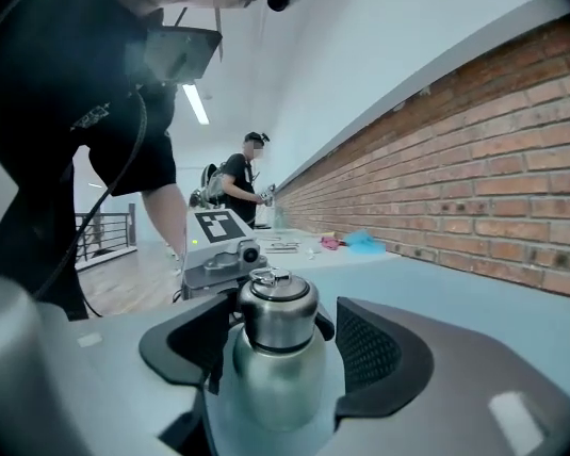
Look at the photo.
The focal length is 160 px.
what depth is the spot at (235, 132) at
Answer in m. Roughly 3.735 m.
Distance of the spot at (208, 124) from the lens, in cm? I'd say 333.0 cm.
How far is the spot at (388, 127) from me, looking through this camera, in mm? 622 mm or so.
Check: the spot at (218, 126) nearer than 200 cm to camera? No.
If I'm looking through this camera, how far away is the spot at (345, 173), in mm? The spot at (345, 173) sits about 1017 mm away.
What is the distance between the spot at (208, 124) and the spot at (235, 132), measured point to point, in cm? 73.8 cm or so.
